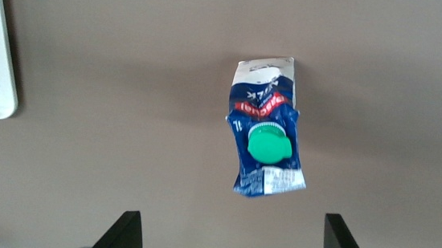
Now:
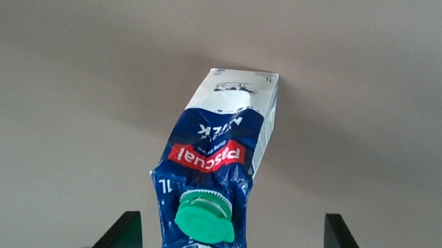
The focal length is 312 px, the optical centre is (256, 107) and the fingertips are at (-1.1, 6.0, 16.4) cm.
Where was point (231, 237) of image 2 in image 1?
[289, 152]
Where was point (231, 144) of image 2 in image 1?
[276, 94]
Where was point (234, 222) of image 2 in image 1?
[290, 140]
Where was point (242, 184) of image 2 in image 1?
[291, 116]
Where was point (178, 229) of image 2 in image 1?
[250, 156]
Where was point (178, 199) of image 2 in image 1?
[247, 135]
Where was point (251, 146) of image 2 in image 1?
[290, 97]
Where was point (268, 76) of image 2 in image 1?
[286, 59]
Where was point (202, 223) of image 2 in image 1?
[267, 146]
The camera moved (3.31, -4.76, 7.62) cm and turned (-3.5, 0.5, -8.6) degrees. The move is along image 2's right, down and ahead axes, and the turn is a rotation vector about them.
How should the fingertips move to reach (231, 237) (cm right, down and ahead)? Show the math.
Match in image 1: (289, 152)
Lens distortion: small
With the camera's turn undone = (289, 152) rotated by (3.5, -0.5, 8.6) degrees = (280, 137)
Parallax in y = 137 - 237 = -100 px
Pixels from centre = 137 - 107 = 30 px
Depth = (focal length * move down - pixels from centre * move ahead) / parallax = (312 * (-4.76) - 30 * 7.62) / (-100) = (-1485.12 - 228.6) / (-100) = -1713.72 / (-100) = 17.1 cm
Right of the camera = (x - centre x) * depth / focal length = (231 - 256) * 17.1 / 312 = -1.4 cm
Down from the camera = (y - centre y) * depth / focal length = (237 - 107) * 17.1 / 312 = 7.1 cm
From the fingertips = (right, down, depth) - fingertips = (-1.4, 7.1, 17.1) - (-1.1, 6.0, 16.4) = (-0.3, 1.1, 0.7) cm
Would closing now pinch that exact spot? maybe
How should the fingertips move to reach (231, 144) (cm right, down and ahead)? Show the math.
Match in image 1: (276, 94)
Lens distortion: small
With the camera's turn undone = (276, 94) rotated by (3.5, -0.5, 8.6) degrees = (277, 78)
Parallax in y = 78 - 144 = -66 px
Pixels from centre = 78 - 107 = -29 px
Depth = (focal length * move down - pixels from centre * move ahead) / parallax = (312 * (-4.76) - (-29) * 7.62) / (-66) = (-1485.12 - (-220.98)) / (-66) = -1264.14 / (-66) = 19.2 cm
Right of the camera = (x - centre x) * depth / focal length = (231 - 256) * 19.2 / 312 = -1.5 cm
Down from the camera = (y - centre y) * depth / focal length = (144 - 107) * 19.2 / 312 = 2.3 cm
From the fingertips = (right, down, depth) - fingertips = (-1.5, 2.3, 19.2) - (-1.1, 6.0, 16.4) = (-0.4, -3.7, 2.8) cm
Would closing now pinch that exact spot? no
